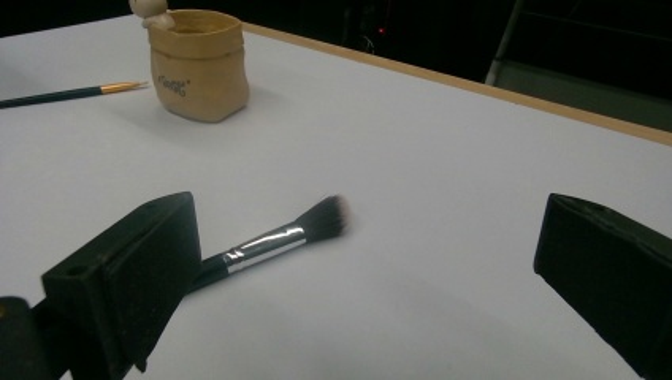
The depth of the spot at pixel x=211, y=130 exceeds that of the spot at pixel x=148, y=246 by 23.3 cm.
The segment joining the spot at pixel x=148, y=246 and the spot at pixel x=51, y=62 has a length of 46.1 cm.
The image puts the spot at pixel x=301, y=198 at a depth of 23.6 cm.
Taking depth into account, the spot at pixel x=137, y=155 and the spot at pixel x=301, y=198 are 13.6 cm apart.
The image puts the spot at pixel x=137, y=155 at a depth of 26.3 cm.
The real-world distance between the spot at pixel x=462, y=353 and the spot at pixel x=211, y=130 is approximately 25.2 cm.
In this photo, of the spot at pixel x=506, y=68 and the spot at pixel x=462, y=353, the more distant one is the spot at pixel x=506, y=68.
